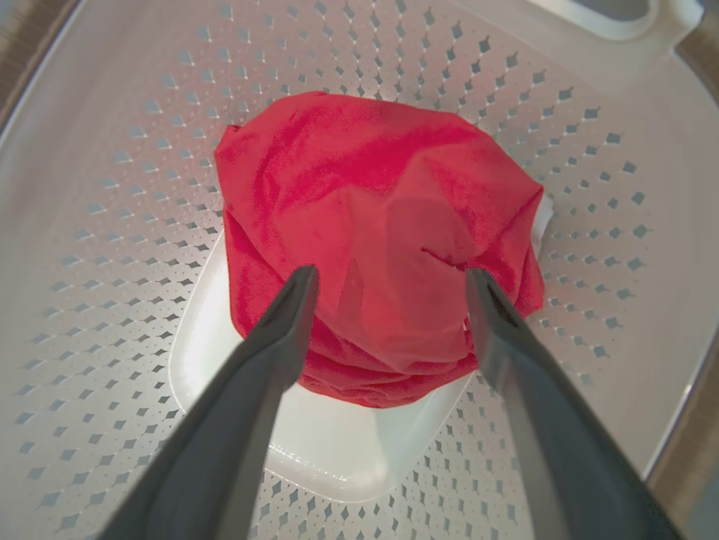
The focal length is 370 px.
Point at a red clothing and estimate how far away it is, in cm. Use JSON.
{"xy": [367, 188], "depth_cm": 17.8}
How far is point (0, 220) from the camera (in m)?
0.122
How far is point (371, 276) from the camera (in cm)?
16.0
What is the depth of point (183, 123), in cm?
17.0
